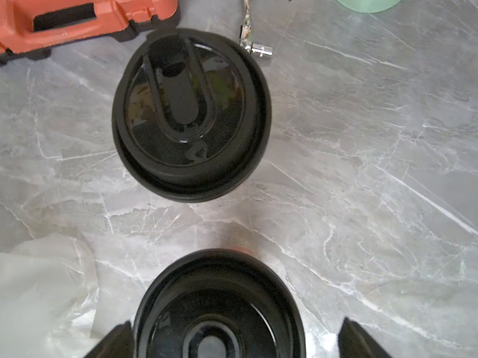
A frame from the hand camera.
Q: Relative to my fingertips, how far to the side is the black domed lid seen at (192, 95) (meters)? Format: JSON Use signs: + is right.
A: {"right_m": -0.020}
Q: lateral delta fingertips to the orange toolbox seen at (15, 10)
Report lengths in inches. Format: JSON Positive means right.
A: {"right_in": -9.8}
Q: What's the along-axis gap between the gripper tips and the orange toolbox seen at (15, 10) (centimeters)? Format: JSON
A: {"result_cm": 28.4}
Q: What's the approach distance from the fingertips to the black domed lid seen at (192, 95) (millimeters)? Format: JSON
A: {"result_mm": 70}
